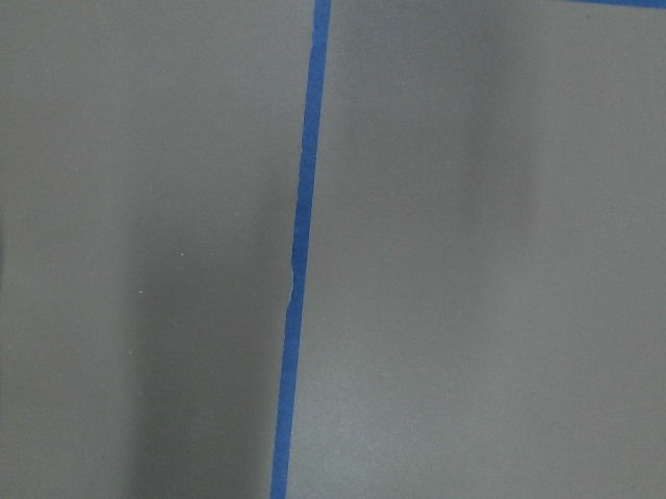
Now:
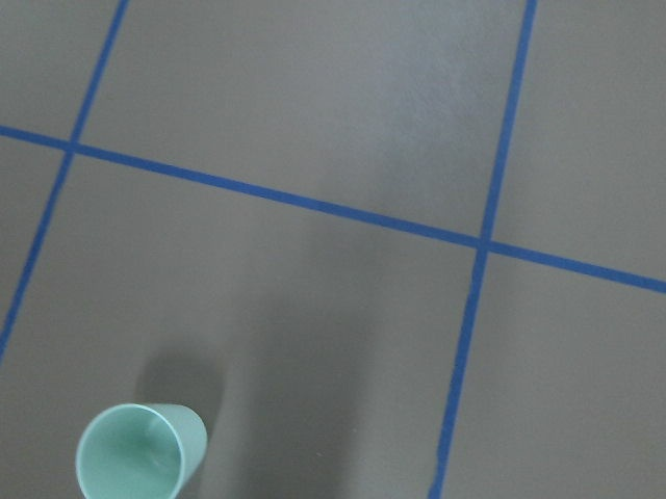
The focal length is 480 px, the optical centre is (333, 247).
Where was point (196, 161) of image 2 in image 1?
out of view
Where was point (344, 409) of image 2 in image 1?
[169, 232]
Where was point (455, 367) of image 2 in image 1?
[307, 153]
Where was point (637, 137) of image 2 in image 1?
out of view
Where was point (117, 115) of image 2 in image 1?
out of view
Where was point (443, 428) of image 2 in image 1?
[301, 235]
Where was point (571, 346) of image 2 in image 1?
[459, 98]
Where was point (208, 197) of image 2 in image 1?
out of view
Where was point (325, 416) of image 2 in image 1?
[145, 246]
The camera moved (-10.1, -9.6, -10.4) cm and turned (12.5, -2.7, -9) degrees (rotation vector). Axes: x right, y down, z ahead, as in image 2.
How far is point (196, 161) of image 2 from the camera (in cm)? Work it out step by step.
Match in image 1: out of view, so can't triangulate
Estimated depth: about 46.1 cm
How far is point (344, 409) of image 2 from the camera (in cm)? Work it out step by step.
Match in image 1: (169, 232)
Lens distortion: small
With the camera's turn undone = (169, 232) rotated by (-12.5, 2.7, 9) degrees = (188, 313)
Parallax in x = 188 - 344 = -156 px
Pixels from centre = 188 - 333 = -145 px
Depth = (focal length * move right - pixels from centre * move ahead) / parallax = (480 * (-10.1) - (-145) * (-10.4)) / (-156) = (-4848 - 1508) / (-156) = -6356 / (-156) = 40.7 cm
